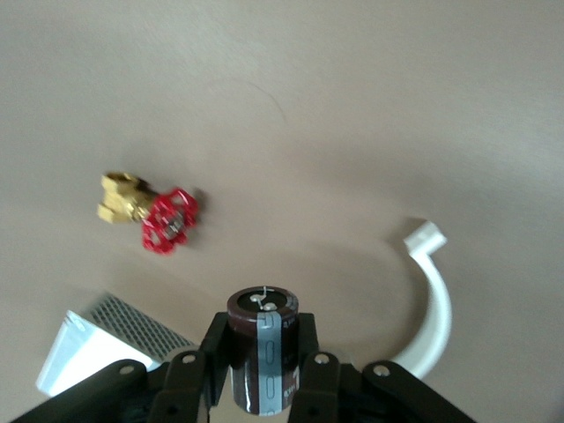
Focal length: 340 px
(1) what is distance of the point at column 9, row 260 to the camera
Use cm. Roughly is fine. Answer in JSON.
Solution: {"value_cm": 31}
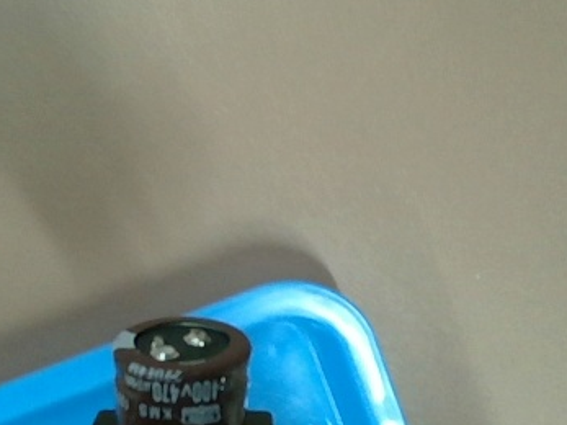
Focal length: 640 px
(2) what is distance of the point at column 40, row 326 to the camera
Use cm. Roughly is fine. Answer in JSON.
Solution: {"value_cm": 27}
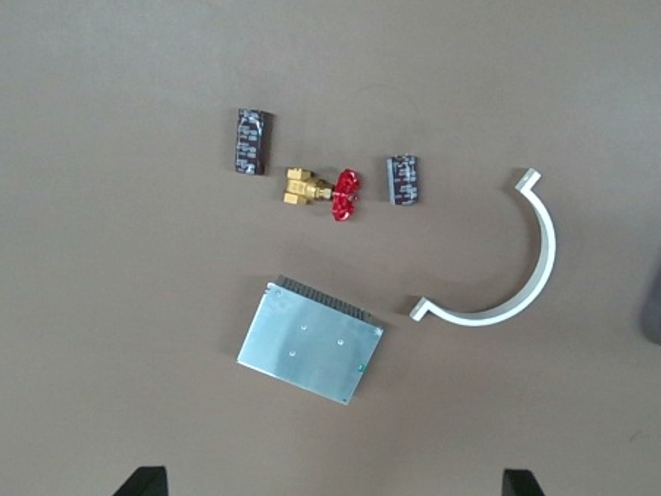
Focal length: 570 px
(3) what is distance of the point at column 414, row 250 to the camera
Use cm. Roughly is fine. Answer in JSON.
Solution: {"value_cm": 61}
